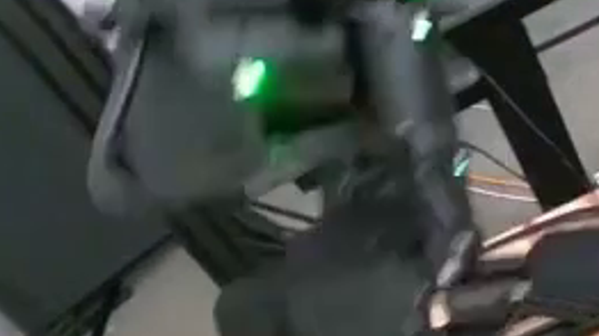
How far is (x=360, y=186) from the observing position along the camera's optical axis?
30.1cm

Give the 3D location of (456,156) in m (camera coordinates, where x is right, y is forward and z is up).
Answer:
(0.062, 0.291, 0.005)

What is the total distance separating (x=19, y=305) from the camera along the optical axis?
3198 millimetres

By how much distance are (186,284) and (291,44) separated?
9.624ft

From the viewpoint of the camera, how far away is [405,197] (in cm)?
28.8

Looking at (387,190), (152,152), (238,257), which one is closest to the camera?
(152,152)

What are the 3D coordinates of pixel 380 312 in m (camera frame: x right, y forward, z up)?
(0.032, 0.293, -0.057)

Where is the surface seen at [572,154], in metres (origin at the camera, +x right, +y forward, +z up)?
(0.408, 1.067, 0.024)

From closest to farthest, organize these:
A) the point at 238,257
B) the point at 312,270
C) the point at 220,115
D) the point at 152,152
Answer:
the point at 220,115 → the point at 152,152 → the point at 312,270 → the point at 238,257

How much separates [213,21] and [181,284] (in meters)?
2.96

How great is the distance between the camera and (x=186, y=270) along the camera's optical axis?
3219 mm

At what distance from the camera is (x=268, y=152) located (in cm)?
24.4

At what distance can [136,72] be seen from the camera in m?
0.27

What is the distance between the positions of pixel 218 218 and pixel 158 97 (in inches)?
11.74

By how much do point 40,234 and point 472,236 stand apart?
10.210 feet

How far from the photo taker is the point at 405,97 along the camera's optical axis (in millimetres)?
277

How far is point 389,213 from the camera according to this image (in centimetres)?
29.5

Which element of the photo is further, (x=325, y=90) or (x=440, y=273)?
(x=440, y=273)

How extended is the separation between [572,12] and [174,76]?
10.326ft

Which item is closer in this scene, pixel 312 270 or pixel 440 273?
pixel 440 273

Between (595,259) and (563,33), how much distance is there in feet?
9.71

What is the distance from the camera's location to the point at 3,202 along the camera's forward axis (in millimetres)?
3131
